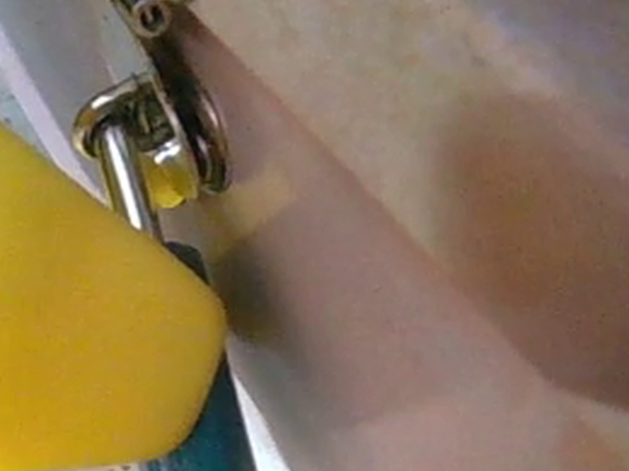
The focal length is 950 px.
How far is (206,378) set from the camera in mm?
85

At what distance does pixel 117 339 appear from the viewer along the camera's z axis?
0.077 meters

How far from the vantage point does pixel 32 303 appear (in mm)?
71

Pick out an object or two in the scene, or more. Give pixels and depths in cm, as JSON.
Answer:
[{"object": "padlock", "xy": [199, 452], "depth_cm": 8.7}]

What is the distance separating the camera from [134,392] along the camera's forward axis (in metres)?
0.079

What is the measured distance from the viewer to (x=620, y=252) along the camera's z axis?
0.049 metres

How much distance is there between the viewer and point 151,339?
79 mm

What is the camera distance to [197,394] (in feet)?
0.276

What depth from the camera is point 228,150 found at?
3.58 inches
